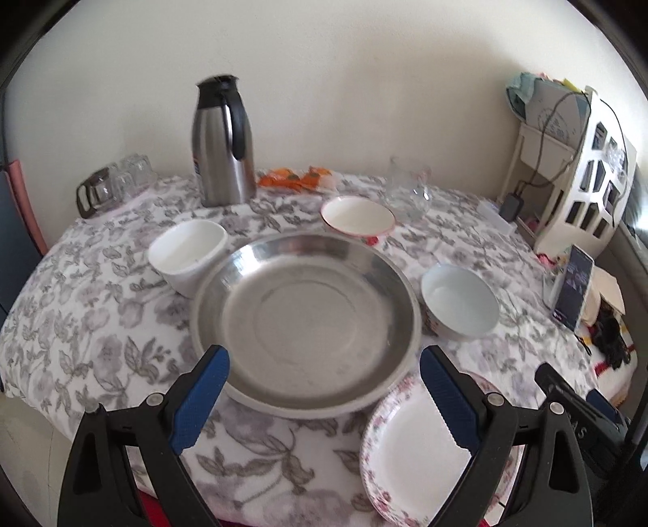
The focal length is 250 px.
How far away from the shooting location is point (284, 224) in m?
0.435

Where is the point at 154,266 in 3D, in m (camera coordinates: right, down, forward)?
(-0.212, -0.016, 0.262)

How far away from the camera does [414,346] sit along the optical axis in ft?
0.693

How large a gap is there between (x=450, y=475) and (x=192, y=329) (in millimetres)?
297

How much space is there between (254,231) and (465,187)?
2.123 ft

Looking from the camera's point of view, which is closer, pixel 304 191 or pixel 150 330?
pixel 150 330

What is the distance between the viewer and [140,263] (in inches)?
13.72

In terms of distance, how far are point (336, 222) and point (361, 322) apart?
204mm

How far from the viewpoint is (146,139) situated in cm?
53.2

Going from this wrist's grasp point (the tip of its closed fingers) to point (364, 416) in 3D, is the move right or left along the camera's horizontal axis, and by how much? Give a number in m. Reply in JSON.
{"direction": "right", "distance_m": 0.041}

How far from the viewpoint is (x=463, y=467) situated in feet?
0.557

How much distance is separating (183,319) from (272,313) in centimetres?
12.7

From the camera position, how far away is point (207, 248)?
355 millimetres

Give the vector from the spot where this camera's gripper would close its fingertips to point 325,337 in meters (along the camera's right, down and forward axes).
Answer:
(0.002, 0.026, 0.125)

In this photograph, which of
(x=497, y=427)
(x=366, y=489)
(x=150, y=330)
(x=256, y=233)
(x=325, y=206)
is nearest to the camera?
(x=497, y=427)

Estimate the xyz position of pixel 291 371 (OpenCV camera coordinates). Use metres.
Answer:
(-0.030, 0.089, 0.225)

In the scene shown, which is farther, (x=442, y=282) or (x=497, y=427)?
(x=442, y=282)

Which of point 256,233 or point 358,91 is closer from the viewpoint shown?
point 256,233

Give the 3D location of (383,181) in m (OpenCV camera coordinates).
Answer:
(0.157, -0.251, 0.597)

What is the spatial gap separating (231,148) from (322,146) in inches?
12.44

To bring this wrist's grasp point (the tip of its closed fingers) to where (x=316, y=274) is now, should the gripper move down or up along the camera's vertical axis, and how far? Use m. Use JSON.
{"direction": "up", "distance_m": 0.040}

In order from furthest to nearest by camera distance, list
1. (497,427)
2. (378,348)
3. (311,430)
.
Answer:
(378,348) → (311,430) → (497,427)

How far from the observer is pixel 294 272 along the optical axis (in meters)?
0.318

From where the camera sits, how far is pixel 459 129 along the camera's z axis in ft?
1.741

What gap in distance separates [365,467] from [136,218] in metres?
0.630

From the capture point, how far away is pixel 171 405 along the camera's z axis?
62 mm

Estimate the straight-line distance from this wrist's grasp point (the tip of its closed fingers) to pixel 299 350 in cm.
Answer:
12.1
